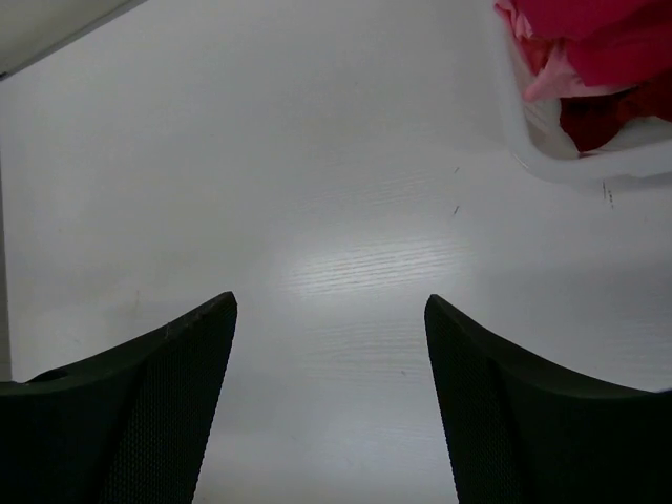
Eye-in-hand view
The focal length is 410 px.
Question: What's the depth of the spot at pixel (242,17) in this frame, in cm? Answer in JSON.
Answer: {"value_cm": 47.9}

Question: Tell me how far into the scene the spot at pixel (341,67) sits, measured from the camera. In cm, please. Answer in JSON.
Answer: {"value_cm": 42.3}

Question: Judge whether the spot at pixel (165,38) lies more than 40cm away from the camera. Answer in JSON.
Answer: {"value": true}

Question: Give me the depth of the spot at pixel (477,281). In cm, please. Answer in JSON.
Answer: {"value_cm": 36.5}

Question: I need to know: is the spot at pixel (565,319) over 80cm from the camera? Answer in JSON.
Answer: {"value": false}

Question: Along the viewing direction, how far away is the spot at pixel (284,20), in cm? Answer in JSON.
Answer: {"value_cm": 45.4}

